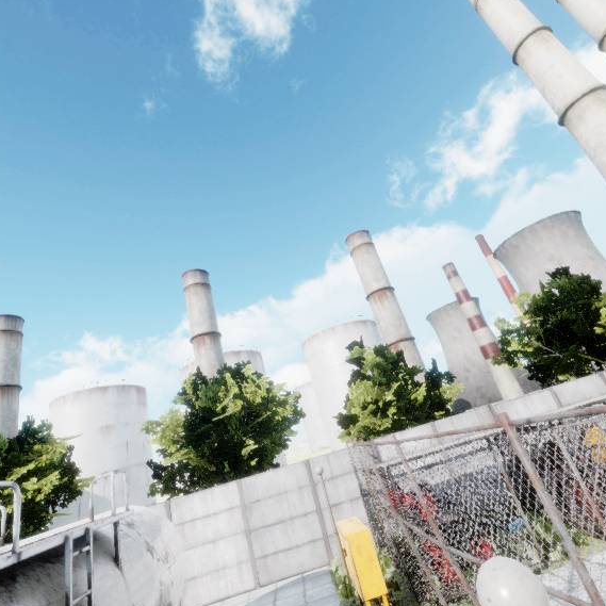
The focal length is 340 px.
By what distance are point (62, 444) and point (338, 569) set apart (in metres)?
13.6

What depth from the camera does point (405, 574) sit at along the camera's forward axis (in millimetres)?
10094

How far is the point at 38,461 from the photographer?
49.4 feet

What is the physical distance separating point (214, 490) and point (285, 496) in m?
2.93

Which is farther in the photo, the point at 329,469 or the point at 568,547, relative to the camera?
the point at 329,469

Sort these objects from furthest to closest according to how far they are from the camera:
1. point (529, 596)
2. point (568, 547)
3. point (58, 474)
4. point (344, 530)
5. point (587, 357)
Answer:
point (587, 357), point (58, 474), point (344, 530), point (568, 547), point (529, 596)

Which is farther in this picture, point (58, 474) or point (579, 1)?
point (579, 1)

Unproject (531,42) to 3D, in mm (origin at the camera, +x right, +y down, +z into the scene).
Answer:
(15028, -17154, 22706)

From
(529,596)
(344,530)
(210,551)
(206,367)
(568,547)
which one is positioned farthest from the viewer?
(206,367)

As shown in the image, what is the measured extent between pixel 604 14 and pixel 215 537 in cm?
4007

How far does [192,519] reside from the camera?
13.5 metres

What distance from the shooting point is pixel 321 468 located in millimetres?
12682

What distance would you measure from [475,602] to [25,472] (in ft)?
57.1

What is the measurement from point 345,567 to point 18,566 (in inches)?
402

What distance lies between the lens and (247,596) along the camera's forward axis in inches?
480

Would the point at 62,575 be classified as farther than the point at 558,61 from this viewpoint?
No

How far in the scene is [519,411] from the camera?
50.6 feet

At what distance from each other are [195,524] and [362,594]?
8097mm

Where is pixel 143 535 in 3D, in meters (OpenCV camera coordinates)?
(-3.59, 5.21, 7.58)

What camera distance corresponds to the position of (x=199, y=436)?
1644 cm

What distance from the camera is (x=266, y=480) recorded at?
14.0 meters

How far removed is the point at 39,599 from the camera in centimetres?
436

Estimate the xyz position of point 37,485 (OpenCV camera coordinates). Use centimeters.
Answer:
(-1225, 841, 1548)
